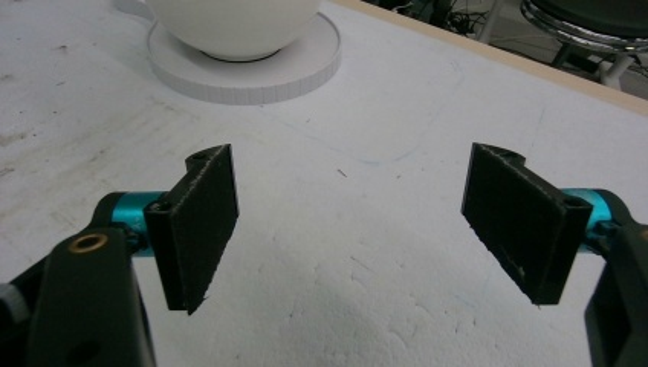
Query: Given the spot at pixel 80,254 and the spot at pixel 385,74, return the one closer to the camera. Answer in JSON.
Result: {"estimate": "spot at pixel 80,254"}
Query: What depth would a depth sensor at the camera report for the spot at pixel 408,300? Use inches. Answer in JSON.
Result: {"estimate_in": 6.3}
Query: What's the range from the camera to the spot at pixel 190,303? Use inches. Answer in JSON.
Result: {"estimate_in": 3.1}
